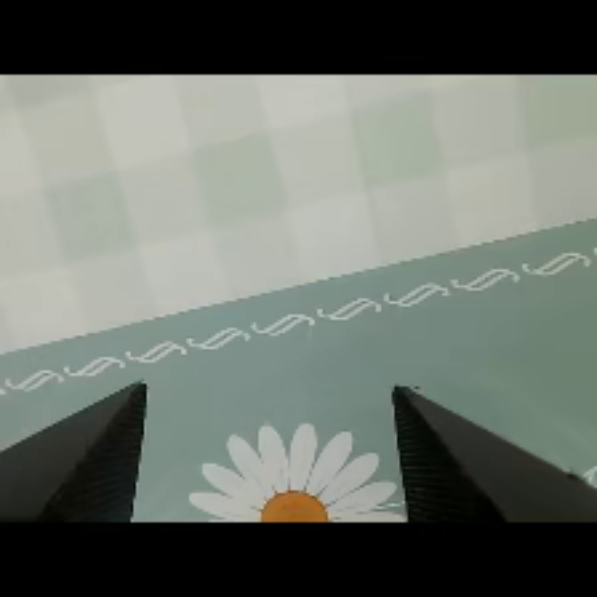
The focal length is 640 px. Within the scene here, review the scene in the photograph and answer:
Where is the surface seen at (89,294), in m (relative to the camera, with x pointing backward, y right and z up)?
(-0.335, -0.098, 0.008)

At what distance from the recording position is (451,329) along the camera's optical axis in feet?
1.079

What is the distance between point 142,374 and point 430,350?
6.01 inches

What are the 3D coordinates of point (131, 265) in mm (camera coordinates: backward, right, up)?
(-329, -75, 23)

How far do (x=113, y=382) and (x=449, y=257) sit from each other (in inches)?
7.40

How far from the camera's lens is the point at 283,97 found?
30.4 cm

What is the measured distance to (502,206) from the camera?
31.2 centimetres

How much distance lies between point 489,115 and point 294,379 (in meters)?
0.162

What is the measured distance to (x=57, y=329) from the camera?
13.40 inches

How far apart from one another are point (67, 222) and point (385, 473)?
0.702ft

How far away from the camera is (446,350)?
1.089ft

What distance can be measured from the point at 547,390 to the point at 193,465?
194mm

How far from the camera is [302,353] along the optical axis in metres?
0.336

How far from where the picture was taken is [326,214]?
31.8 centimetres

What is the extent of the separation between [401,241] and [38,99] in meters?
0.190

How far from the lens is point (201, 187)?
317 mm

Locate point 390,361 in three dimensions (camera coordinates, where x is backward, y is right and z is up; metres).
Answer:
(-0.335, 0.059, -0.027)

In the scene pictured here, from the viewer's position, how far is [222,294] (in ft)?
1.085
